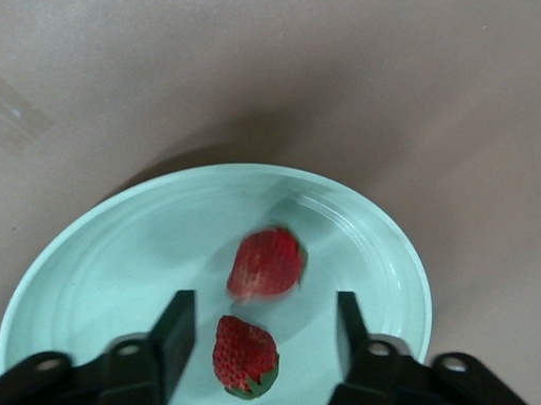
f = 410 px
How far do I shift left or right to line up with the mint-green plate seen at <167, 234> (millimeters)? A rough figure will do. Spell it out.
left: forty-six millimetres
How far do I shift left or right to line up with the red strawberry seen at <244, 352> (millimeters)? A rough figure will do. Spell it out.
left: twelve millimetres
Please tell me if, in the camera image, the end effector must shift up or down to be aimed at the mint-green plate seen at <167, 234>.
up
